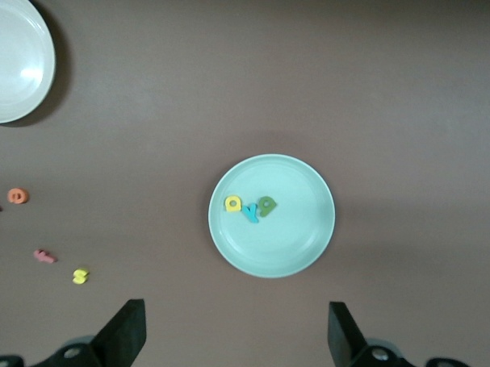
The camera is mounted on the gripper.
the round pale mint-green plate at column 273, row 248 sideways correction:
4 cm to the right
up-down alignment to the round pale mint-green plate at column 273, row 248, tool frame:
7 cm down
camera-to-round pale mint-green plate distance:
52 cm
